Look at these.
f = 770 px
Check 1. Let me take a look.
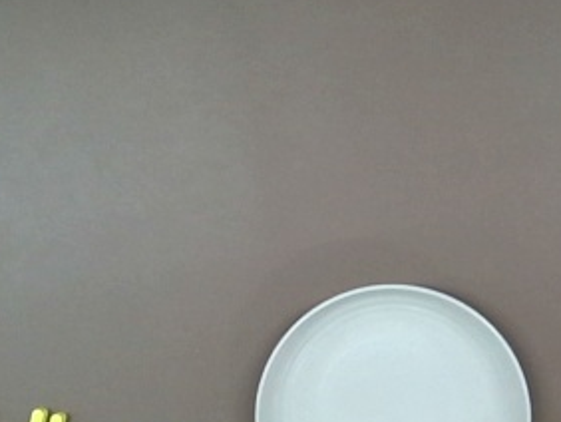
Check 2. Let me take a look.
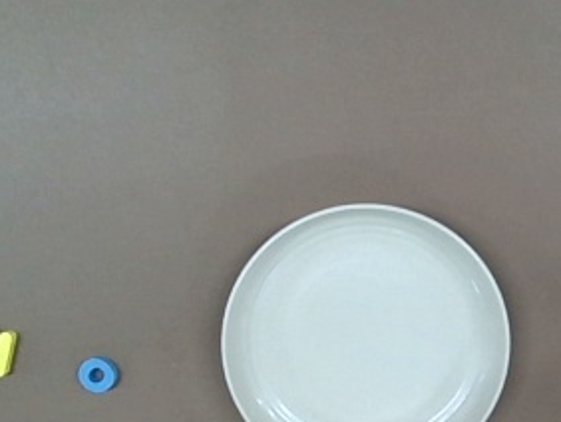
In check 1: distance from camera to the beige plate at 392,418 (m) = 0.556
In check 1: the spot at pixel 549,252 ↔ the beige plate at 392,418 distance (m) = 0.170
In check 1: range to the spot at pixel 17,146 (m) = 0.609
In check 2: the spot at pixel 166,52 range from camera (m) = 0.547
